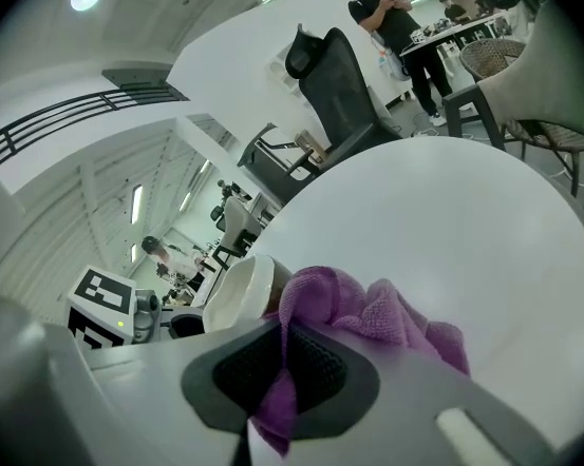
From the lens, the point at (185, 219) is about 415 centimeters away.
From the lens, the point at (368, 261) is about 14 centimeters away.
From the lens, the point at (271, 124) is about 187 centimeters away.
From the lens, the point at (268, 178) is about 208 centimeters away.
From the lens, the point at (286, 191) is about 217 centimeters away.
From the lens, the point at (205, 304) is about 121 centimeters away.
